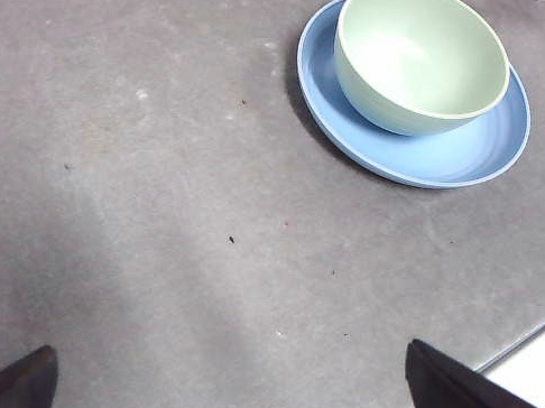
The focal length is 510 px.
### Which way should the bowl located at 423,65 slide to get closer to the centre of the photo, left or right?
Left.

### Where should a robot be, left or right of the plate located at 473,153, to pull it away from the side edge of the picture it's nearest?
Left.

